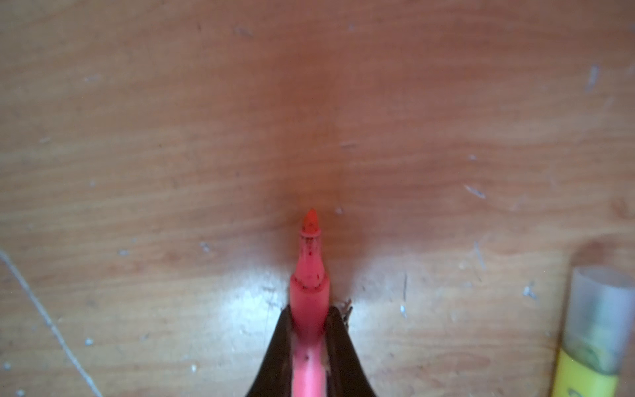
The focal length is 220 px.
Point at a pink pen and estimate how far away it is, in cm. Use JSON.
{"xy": [309, 288], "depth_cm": 8.2}
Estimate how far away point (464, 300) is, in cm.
9.5
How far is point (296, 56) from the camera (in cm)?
7.4
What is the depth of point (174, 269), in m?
0.10
